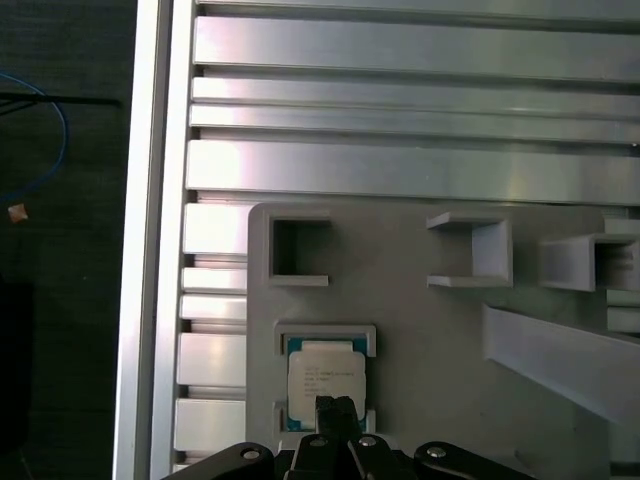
What's the depth of the spot at pixel (444, 416) in this frame?
[A] 23.4 cm
[B] 12.2 cm
[C] 44.9 cm
[A]
Check which of the spot at pixel (210, 353) and the spot at pixel (290, 456) is farther from the camera.
[A] the spot at pixel (290, 456)
[B] the spot at pixel (210, 353)
[B]
I'd like to know which is nearer the camera: the spot at pixel (80, 246) or the spot at pixel (170, 235).
[A] the spot at pixel (170, 235)
[B] the spot at pixel (80, 246)
[A]
Find out if the spot at pixel (226, 376) is farther than 15 cm from the camera
[A] Yes
[B] No
[A]
Distance of the spot at pixel (492, 392) from the lens?
[A] 23.5 cm
[B] 44.4 cm
[A]
